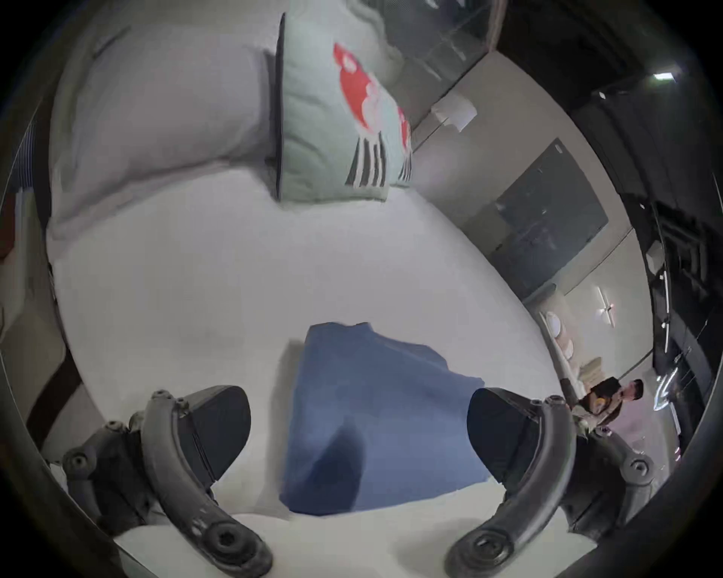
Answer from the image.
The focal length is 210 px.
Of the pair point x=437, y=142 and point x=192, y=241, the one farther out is point x=437, y=142.
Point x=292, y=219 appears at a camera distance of 29.8 cm.
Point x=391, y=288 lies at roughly 34.1 cm from the camera.
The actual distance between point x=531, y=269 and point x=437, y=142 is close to 217.0 cm.
